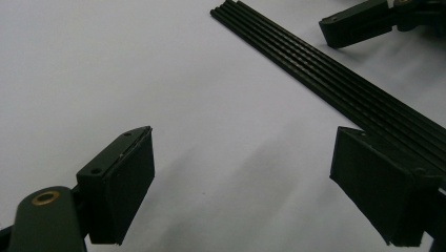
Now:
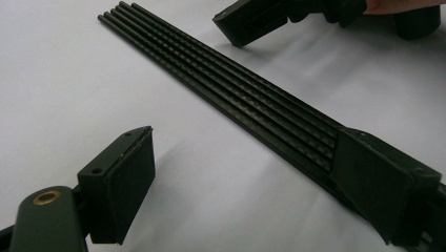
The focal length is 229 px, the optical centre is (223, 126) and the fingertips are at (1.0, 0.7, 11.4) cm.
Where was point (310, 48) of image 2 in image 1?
[397, 54]
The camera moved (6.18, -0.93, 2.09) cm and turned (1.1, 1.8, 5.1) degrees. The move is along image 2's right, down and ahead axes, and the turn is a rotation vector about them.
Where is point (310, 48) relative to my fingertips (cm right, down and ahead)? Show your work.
In image 1: (397, 54)
Lens distortion: small
With the camera's turn undone = (397, 54) rotated by (-1.1, -1.8, -5.1) degrees = (378, 46)
Disparity in x = 378 - 310 = 68 px
Pixels from centre = 378 - 223 = 155 px
Depth = (focal length · move right - pixels from centre · move ahead) / disparity = (229 · 6.18 - 155 · 2.09) / 68 = (1415.22 - 323.95) / 68 = 1091.27 / 68 = 16.0 cm
Right of the camera = (x - centre x) · depth / focal length = (310 - 223) · 16.0 / 229 = 6.1 cm
Down from the camera = (y - centre y) · depth / focal length = (48 - 126) · 16.0 / 229 = -5.4 cm
Offset = (right, down, depth) - fingertips = (6.1, -5.4, 16.0) - (1.0, 0.7, 11.4) = (5.1, -6.1, 4.6) cm
Is that point where the fingertips would close? no
